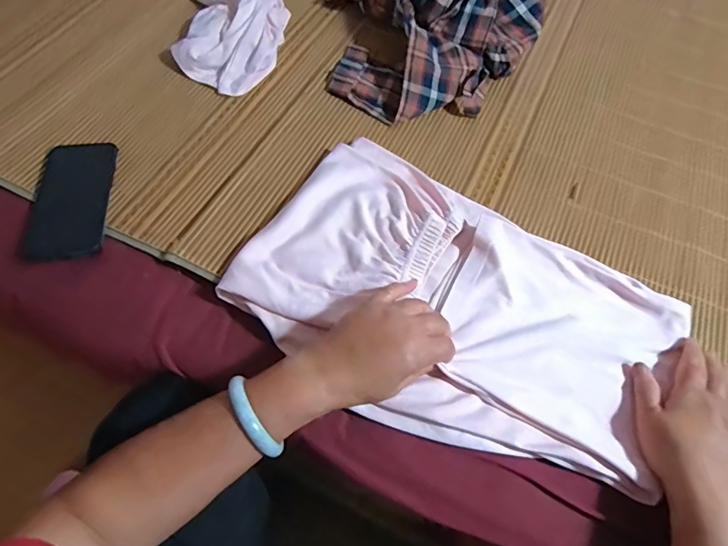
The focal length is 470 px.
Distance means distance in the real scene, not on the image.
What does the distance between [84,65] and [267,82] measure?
0.856 feet

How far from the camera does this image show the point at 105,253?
1.680ft

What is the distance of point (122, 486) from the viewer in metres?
0.360

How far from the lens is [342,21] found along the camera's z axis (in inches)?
28.55

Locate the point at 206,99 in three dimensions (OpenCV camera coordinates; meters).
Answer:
(-0.214, -0.236, 0.626)

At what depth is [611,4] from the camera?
80.6 cm

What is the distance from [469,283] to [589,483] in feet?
0.708

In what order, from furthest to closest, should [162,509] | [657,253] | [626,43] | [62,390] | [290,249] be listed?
1. [62,390]
2. [626,43]
3. [657,253]
4. [290,249]
5. [162,509]

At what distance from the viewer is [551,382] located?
0.462 meters

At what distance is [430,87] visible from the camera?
2.041 feet

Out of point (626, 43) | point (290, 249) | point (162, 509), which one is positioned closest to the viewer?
point (162, 509)

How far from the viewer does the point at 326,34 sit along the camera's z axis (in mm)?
707

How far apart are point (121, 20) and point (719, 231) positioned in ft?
2.914

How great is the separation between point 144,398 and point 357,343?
8.81 inches

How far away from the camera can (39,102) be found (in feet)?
1.986

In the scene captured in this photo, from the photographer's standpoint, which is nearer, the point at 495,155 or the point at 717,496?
the point at 717,496

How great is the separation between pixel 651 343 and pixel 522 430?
181mm

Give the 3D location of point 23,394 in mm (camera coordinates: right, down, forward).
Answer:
(-692, 246, 941)

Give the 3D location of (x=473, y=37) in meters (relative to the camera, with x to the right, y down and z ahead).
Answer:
(0.159, -0.340, 0.667)

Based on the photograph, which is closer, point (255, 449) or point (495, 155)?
point (255, 449)

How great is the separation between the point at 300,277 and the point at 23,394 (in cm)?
80.2

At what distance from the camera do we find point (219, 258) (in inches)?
19.93

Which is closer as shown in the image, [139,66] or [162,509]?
[162,509]
